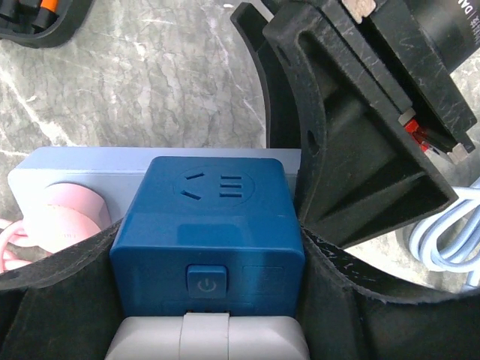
**Question:** What's the camera's distance to the white power strip located at (106, 169)?
**Answer:** Approx. 15.1 centimeters

**Question:** Looking at the picture, what's the actual width of the blue cube socket located at (208, 251)?
**Answer:** Approx. 5.5 centimeters

**Question:** How far away from the viewer does the blue cube socket located at (208, 251) sit?
**Answer:** Approx. 9.3 centimeters

